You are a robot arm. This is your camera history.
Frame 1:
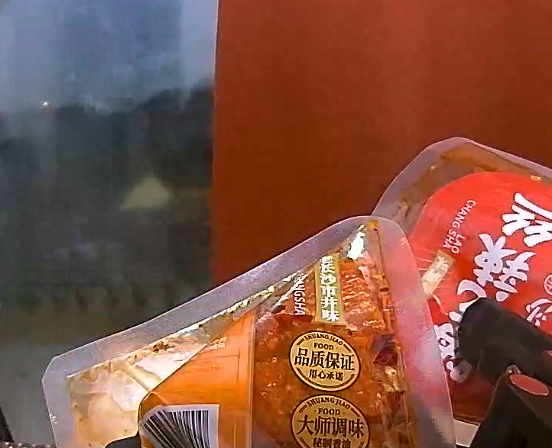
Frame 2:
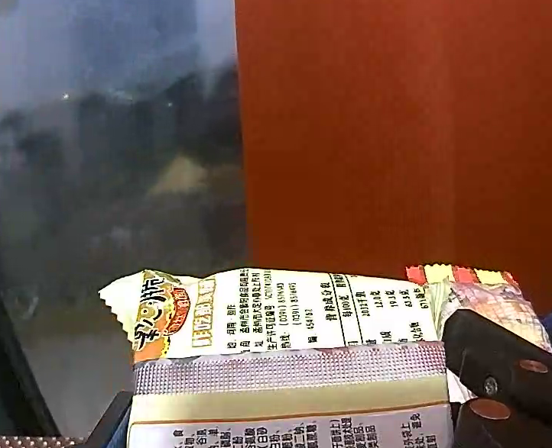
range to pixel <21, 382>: 632 mm
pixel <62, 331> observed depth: 634 mm
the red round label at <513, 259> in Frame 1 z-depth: 137 mm
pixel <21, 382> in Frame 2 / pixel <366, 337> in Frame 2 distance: 709 mm
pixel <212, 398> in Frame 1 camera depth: 90 mm
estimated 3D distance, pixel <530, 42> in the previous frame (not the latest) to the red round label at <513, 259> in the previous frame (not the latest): 350 mm
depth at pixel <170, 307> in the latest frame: 113 mm
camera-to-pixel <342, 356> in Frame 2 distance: 102 mm
